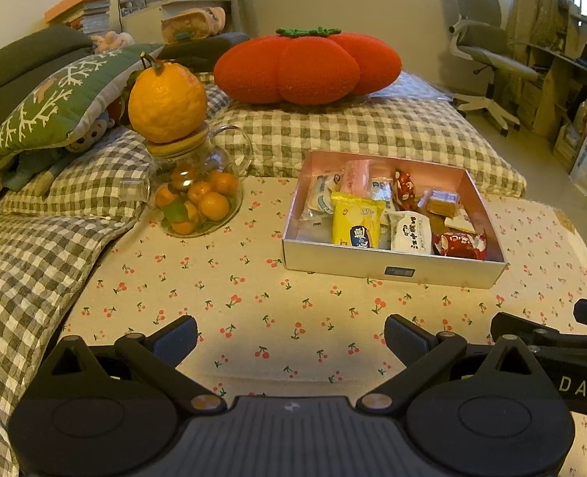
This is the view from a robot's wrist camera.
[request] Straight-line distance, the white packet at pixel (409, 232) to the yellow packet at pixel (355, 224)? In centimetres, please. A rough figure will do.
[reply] ~7 cm
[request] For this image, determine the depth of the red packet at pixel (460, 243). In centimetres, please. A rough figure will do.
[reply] That's 28 cm.
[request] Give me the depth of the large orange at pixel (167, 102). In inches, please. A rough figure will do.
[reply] Maybe 10 in.
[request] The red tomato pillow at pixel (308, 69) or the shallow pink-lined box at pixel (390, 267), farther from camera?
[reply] Looks like the red tomato pillow.
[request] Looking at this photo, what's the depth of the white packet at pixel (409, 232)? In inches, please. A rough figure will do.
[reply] That's 13 in.
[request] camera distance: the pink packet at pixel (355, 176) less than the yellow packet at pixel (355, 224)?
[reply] no
